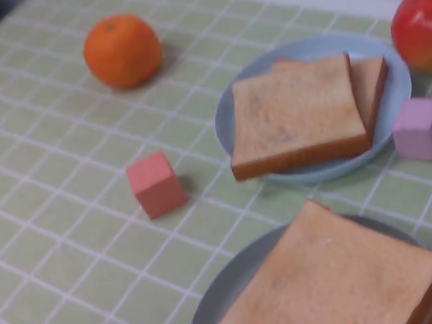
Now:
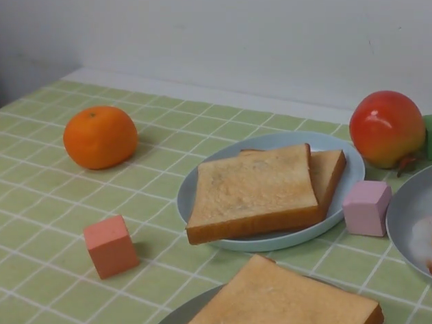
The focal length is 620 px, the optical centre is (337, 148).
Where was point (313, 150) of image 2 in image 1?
[353, 58]
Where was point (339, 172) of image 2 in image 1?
[382, 82]
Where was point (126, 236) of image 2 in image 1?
[171, 175]
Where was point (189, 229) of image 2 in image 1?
[234, 166]
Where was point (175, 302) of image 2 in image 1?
[229, 243]
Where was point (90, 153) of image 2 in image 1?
[116, 73]
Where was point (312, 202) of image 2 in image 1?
[359, 129]
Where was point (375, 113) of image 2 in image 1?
[420, 15]
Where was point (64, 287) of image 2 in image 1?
[115, 229]
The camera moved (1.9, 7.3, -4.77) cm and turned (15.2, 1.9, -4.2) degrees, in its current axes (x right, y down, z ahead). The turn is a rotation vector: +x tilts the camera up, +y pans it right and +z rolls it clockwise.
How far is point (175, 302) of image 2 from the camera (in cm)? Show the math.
Same point in image 1: (229, 243)
Lens distortion: small
Corrected for the turn = (229, 243) rotated by (-15.2, -1.9, 4.2) degrees = (184, 414)
Shift in y = 414 - 302 = 112 px
Pixels from centre = 414 - 148 = 266 px
Depth = (focal length · move down - pixels from centre · move ahead) / shift = (620 · 7.3 - 266 · (-4.77)) / 112 = (4526 - (-1268.82)) / 112 = 5794.82 / 112 = 51.7 cm
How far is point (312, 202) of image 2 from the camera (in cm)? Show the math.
Same point in image 1: (359, 129)
Lens distortion: small
Corrected for the turn = (359, 129) rotated by (-15.2, -1.9, 4.2) degrees = (334, 297)
Shift in y = 297 - 202 = 95 px
Pixels from centre = 297 - 148 = 149 px
Depth = (focal length · move down - pixels from centre · move ahead) / shift = (620 · 7.3 - 149 · (-4.77)) / 95 = (4526 - (-710.73)) / 95 = 5236.73 / 95 = 55.1 cm
